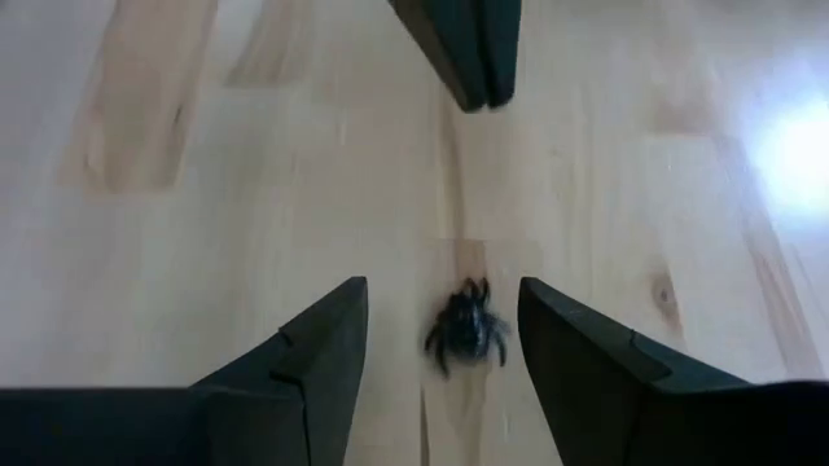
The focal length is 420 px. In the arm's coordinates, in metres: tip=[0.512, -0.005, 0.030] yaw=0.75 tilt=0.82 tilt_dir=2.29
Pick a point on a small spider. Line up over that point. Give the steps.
Small spider: pixel (470, 328)
Spot straight below the gripper: (440, 326)
Gap right in the image ≈ 0.010 m
Gap up in the image ≈ -0.001 m
Image right, in the arm's axes = (cos(yaw), sin(yaw)) = (cos(0.75), sin(0.75)) = (0.732, 0.682)
Image up, in the arm's axes = (-sin(yaw), cos(yaw)) = (-0.682, 0.732)
Move = gap right × image right + gap up × image up = 0.010 × (0.732, 0.682) + (-0.001) × (-0.682, 0.732) = (0.008, 0.006) m
Goal = tip + move = (0.512, -0.005) + (0.008, 0.006) = (0.520, 0.001) m
Length of the move = √(0.008² + 0.006²) = 0.010 m
Lined up to begin with (within 0.02 m)? 0.010 < 0.02, so yes
